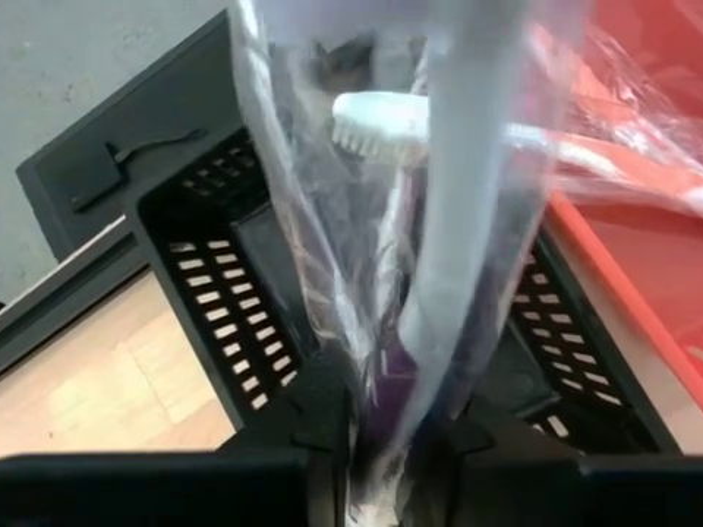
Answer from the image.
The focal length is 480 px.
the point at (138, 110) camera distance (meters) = 0.57
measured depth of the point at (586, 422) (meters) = 0.17
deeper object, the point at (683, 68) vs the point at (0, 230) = point at (0, 230)
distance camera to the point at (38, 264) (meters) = 1.15
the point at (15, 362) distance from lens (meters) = 0.22
